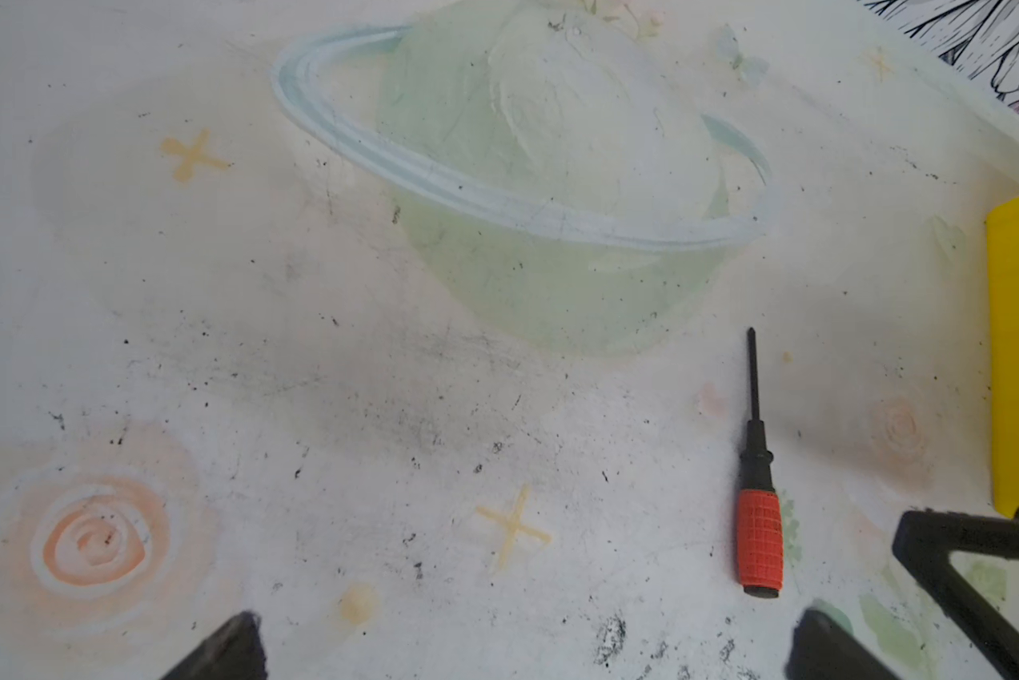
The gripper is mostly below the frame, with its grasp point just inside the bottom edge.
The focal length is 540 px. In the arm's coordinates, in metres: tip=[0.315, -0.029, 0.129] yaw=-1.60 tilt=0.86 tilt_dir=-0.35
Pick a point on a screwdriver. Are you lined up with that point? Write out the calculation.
Screwdriver: at (757, 510)
Spot straight below the gripper: (416, 598)
Offset right in the picture: about 0.149 m
Offset up in the picture: about 0.029 m
Picture right, in the arm's axes = (cos(yaw), sin(yaw)) = (cos(-1.60), sin(-1.60)) = (-0.029, -1.000)
Picture up, in the arm's axes = (-sin(yaw), cos(yaw)) = (1.000, -0.029)
Move = offset right * picture right + offset up * picture up = 0.149 * (-0.029, -1.000) + 0.029 * (1.000, -0.029) = (0.025, -0.150) m
Goal = tip + move = (0.315, -0.029) + (0.025, -0.150) = (0.340, -0.179) m
Length of the move = sqrt(0.025^2 + (-0.150)^2) = 0.152 m
Lined up (within 0.02 m)? 0.152 >= 0.02, so no
